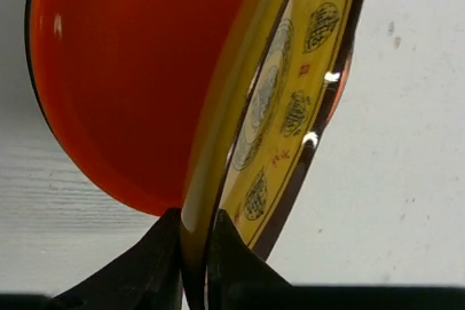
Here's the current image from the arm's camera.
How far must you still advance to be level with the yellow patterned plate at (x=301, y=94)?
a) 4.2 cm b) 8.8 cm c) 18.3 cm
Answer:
a
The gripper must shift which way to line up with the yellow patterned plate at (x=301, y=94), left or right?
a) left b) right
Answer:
b
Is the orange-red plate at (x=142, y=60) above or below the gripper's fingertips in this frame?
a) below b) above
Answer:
b
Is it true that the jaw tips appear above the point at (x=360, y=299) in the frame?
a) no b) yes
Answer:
b
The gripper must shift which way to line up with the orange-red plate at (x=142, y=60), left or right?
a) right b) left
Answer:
b
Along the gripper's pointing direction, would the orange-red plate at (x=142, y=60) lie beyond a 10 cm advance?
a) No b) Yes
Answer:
a
